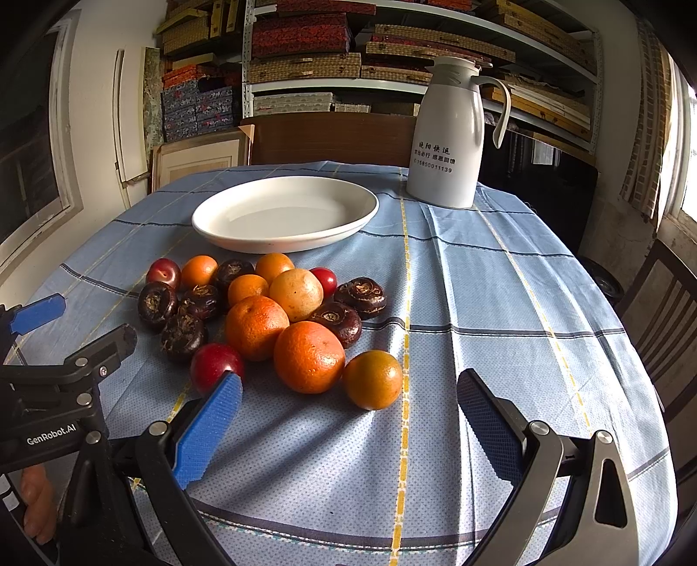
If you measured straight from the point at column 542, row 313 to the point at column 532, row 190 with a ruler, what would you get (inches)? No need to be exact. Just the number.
49
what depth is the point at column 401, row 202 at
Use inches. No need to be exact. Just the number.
18
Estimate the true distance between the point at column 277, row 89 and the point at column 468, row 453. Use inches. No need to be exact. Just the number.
56
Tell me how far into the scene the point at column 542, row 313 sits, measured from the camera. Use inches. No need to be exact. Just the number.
9
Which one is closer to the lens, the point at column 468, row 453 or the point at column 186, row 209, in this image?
point at column 468, row 453
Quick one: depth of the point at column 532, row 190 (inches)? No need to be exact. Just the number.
42
